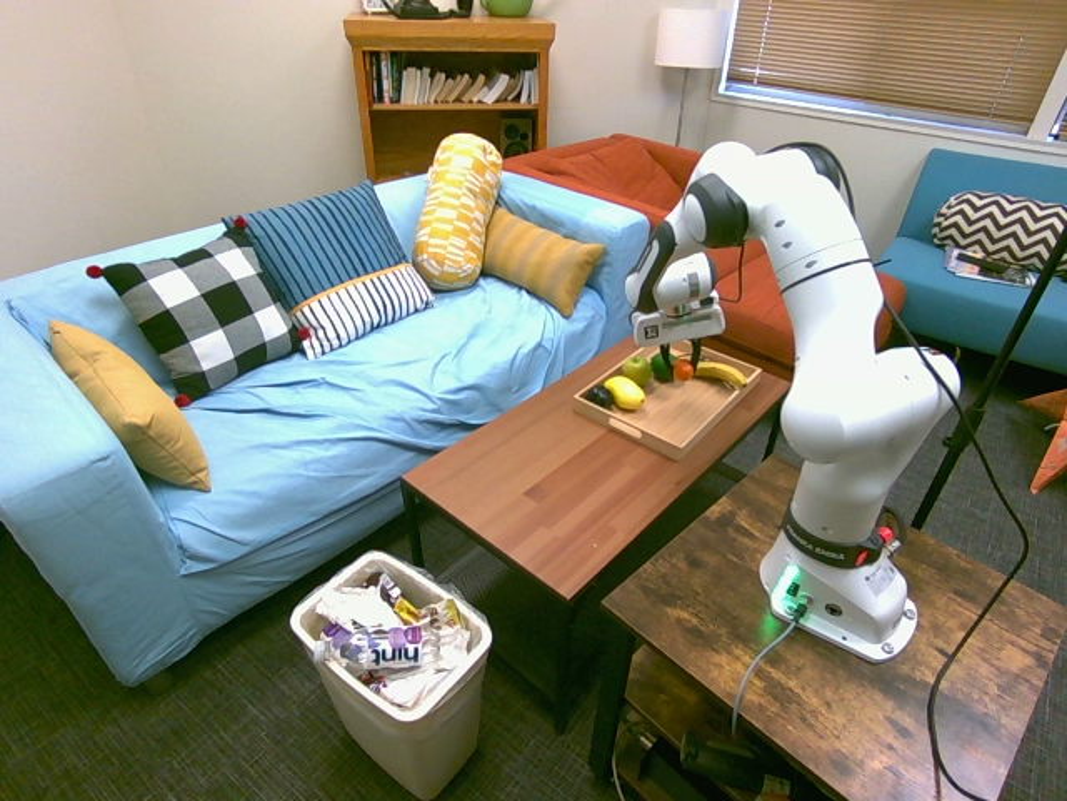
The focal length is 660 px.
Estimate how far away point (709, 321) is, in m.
1.446
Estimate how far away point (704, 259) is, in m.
1.283
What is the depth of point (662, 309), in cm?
129.5
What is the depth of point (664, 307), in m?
1.292
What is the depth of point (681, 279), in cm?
127.2
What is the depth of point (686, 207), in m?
1.102
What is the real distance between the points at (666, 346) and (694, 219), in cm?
43.8
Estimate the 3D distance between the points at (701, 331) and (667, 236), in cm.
37.8
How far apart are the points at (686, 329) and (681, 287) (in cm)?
19.8
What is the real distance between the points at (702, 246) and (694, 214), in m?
0.059
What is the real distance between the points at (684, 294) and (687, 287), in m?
0.014
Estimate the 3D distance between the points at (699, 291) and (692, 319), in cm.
16.5
